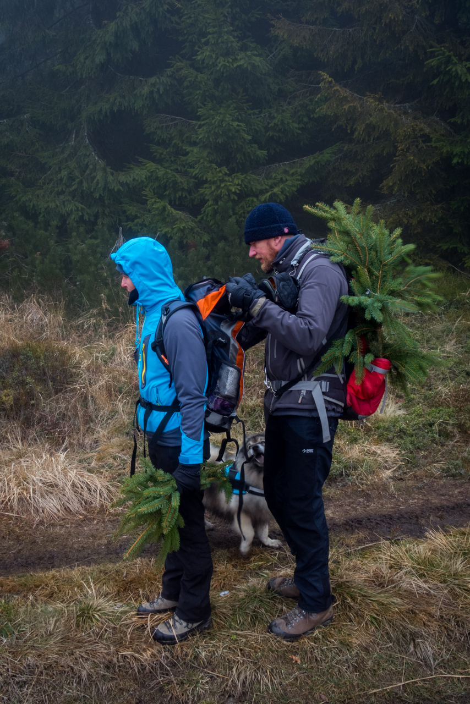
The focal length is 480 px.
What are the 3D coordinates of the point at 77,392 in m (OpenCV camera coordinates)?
(-1.96, 0.51, 6.00)

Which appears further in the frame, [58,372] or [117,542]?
[58,372]

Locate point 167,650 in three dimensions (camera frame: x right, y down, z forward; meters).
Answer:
(-0.38, 1.70, 2.74)

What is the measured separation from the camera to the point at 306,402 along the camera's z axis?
2.59 meters

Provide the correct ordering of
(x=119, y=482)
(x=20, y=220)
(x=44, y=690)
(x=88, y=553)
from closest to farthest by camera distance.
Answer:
(x=44, y=690)
(x=88, y=553)
(x=119, y=482)
(x=20, y=220)

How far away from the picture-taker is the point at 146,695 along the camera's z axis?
2.52 meters

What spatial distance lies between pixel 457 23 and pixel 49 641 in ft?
37.3

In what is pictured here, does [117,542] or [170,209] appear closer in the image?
[117,542]

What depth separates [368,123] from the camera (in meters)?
9.20

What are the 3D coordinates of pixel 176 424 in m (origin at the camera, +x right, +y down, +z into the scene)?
(-0.32, 0.40, 2.61)

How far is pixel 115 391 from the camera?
6.25 meters

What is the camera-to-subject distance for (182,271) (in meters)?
9.52

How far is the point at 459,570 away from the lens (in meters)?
3.28

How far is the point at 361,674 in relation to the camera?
8.58 feet

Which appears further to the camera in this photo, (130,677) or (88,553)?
(88,553)

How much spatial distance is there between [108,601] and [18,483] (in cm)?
202

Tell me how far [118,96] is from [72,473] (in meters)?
9.11

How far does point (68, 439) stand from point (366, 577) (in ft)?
12.1

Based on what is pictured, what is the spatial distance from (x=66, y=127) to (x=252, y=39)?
15.6ft

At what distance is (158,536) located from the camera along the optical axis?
2551 millimetres

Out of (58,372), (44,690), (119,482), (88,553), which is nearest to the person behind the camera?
(44,690)

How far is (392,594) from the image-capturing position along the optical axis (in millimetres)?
3139

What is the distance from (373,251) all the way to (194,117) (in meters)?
10.3
